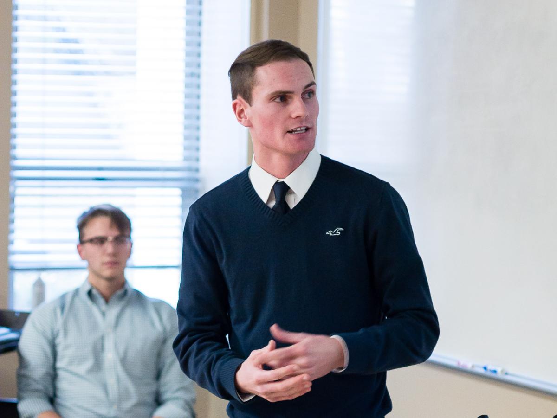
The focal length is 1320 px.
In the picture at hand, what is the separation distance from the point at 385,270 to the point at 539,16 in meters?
1.90

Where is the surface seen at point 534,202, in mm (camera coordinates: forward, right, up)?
(4387, 853, 22)

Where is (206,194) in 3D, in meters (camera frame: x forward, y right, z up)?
(3.08, -0.17, 0.03)

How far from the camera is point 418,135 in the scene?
5344 millimetres

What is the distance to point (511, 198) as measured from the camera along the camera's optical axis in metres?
4.55

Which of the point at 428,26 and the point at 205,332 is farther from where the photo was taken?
the point at 428,26

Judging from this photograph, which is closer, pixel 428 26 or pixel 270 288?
pixel 270 288

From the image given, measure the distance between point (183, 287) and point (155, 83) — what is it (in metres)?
3.91

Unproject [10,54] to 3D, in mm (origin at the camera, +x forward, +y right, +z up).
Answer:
(6238, -1267, 731)

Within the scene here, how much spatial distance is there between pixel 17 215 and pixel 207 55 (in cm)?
133

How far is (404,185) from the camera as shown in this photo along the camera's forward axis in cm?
550

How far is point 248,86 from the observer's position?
2980 mm

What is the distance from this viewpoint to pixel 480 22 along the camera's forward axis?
4785 millimetres

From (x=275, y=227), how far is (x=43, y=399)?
2334 millimetres

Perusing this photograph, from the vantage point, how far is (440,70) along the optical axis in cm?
514

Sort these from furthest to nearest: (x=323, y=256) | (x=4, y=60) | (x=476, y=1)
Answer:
(x=4, y=60), (x=476, y=1), (x=323, y=256)

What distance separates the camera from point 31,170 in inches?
257

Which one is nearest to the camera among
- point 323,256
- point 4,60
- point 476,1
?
point 323,256

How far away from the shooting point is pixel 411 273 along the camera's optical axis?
272 cm

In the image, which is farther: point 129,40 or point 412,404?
point 129,40

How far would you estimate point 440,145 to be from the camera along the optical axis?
513 centimetres

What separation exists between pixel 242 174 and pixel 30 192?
3.56m

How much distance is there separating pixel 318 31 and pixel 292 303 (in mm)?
3802
